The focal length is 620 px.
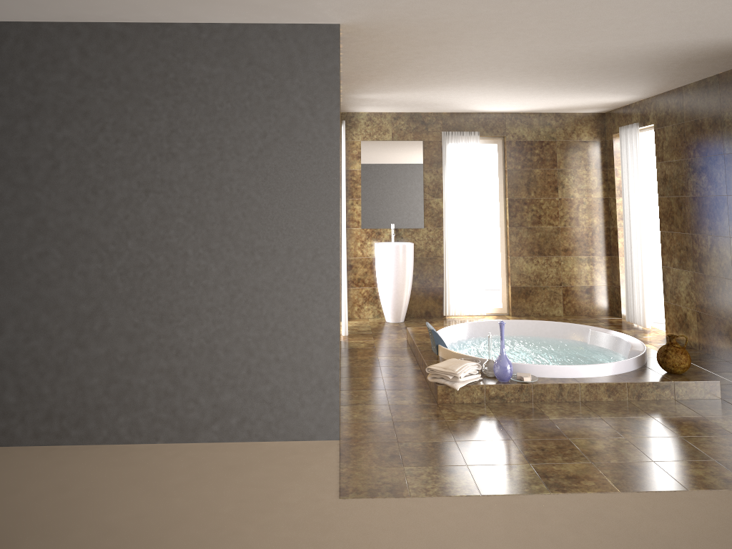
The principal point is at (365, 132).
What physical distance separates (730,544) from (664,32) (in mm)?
2891

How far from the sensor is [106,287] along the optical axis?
3.66 metres

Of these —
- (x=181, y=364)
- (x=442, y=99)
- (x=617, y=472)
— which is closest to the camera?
(x=617, y=472)

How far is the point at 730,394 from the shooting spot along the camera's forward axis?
14.6 feet

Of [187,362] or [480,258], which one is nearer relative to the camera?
[187,362]

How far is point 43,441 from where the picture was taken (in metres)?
3.54

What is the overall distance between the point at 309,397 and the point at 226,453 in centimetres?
53

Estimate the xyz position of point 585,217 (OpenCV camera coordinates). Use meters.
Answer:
(2.73, 1.06, 7.66)

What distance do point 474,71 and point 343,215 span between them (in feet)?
7.08

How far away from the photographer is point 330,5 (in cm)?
353

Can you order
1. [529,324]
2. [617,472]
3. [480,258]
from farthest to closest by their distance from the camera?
[480,258]
[529,324]
[617,472]

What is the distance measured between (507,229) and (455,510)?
508cm

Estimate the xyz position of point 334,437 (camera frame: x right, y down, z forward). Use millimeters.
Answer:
(-182, 1781, 3611)

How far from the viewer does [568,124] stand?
7.79 meters

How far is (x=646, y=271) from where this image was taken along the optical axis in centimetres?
671

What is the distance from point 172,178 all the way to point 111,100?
2.02 feet

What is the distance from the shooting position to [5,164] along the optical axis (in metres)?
3.71

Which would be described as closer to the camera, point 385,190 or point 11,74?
point 11,74

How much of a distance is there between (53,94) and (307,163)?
1.61 meters

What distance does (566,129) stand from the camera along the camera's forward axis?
25.5 feet

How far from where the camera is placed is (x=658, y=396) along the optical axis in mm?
4315

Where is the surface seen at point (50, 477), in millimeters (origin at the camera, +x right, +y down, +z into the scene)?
(-1604, 1752, 3140)

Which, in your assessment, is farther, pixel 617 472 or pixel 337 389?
pixel 337 389
